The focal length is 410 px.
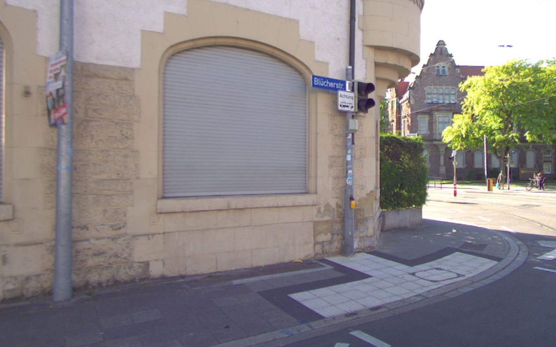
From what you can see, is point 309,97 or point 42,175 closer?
point 42,175

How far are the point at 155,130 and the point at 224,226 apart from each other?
1699 mm

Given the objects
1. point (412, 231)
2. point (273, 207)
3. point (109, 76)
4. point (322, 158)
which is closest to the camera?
point (109, 76)

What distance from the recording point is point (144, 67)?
232 inches

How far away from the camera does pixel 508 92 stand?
122 ft

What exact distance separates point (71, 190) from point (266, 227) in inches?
111

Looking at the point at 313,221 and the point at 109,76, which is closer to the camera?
the point at 109,76

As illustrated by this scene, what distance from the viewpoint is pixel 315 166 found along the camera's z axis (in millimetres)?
7298

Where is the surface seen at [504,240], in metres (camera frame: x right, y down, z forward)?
(5.03, 1.42, 8.68)

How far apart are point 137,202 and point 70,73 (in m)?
1.80

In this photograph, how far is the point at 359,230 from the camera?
760 cm

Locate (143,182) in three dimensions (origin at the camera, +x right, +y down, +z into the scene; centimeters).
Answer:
(-184, 11, 592)

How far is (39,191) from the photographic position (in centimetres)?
536

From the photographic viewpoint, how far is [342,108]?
710 centimetres

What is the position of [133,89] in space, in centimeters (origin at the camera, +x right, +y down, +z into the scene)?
(-195, -111, 581)

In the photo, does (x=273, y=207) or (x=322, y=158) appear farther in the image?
(x=322, y=158)

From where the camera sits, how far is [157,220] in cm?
599

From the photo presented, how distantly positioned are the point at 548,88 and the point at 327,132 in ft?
133

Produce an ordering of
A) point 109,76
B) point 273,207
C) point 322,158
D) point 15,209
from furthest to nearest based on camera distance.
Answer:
1. point 322,158
2. point 273,207
3. point 109,76
4. point 15,209

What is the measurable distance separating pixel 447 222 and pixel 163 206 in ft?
28.5

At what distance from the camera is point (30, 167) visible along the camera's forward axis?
5.33 metres

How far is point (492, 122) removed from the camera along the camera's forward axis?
4474cm

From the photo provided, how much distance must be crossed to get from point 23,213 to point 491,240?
8.53 meters
